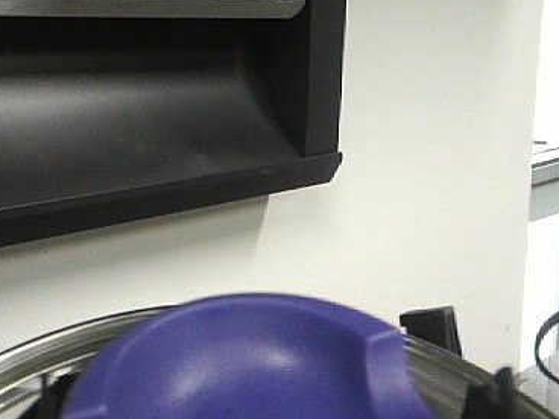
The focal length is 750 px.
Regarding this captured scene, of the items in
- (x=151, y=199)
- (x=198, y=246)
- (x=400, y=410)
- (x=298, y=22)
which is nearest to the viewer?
(x=400, y=410)

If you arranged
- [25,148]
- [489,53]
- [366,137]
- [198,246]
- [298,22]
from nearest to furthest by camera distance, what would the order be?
[25,148] → [298,22] → [198,246] → [366,137] → [489,53]

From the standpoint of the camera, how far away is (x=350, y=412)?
0.12 m

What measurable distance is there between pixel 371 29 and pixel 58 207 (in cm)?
33.3

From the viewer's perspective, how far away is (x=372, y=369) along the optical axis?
0.12m

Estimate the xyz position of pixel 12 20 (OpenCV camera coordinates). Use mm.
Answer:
(-145, -103, 412)

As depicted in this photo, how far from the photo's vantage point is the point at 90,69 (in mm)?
445

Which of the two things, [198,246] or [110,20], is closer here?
[110,20]

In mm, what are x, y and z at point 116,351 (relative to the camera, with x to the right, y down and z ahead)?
(-26, 23, 119)

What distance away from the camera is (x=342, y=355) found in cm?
12.6

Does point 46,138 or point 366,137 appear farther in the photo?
point 366,137

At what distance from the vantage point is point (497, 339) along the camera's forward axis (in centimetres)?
86.1

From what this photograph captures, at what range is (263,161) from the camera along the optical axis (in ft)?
1.66

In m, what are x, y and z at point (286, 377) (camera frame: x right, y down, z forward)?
(0.001, 0.028, 0.126)

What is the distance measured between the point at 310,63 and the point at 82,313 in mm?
228

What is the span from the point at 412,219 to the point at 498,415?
617 mm

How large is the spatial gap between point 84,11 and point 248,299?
31.1cm

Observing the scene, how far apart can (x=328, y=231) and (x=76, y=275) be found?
232mm

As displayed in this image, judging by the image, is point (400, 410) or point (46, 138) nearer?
point (400, 410)

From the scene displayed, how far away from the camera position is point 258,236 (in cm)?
59.6

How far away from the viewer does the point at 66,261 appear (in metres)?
0.49

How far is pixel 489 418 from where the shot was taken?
0.371 feet

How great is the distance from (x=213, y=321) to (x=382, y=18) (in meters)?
0.55
